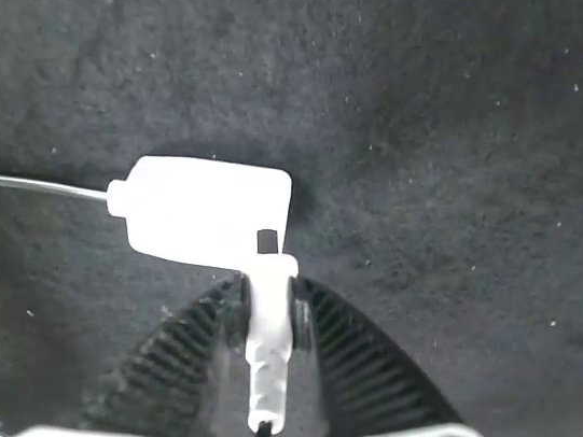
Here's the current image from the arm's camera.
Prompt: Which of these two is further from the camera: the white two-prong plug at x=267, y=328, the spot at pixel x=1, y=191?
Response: The spot at pixel x=1, y=191 is the farther one.

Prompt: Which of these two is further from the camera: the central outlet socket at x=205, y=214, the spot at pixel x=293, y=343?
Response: The central outlet socket at x=205, y=214 is the farther one.

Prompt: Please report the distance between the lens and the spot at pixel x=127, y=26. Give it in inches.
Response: It's roughly 5.3 in from the lens.

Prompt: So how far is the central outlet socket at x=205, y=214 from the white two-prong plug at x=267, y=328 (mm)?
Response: Estimated: 43 mm.

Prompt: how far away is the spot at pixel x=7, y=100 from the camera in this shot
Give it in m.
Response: Somewhere near 0.147 m.

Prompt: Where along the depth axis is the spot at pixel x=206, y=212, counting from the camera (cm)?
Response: Its depth is about 15.0 cm.

